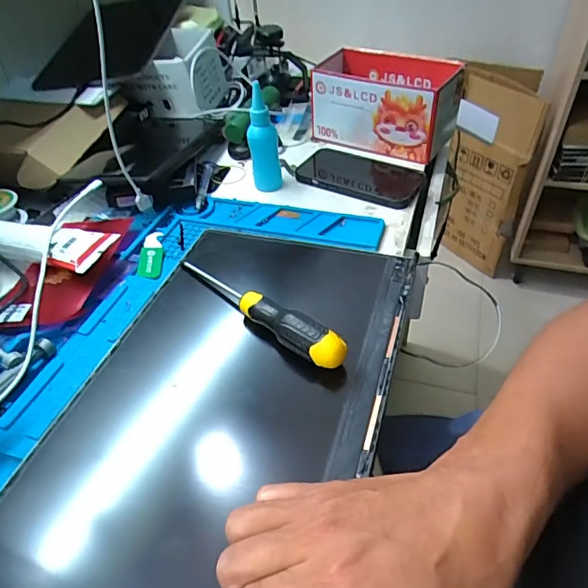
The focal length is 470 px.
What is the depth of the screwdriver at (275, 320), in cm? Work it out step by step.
Edges: (182, 265), (345, 360)
Real size parallel to the image plane ≈ 15.5 cm
Apparent size = √((345 - 182)² + (360 - 265)²) = 189 px
Distance = focal length × real size / apparent size = 470 × 15.5 / 189 = 38.5 cm
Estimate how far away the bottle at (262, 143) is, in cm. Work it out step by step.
Edges: (253, 81), (272, 192)
Real size parallel to the image plane ≈ 13.1 cm
Apparent size = √((272 - 253)² + (192 - 81)²) = 113 px
Distance = focal length × real size / apparent size = 470 × 13.1 / 113 = 54.5 cm
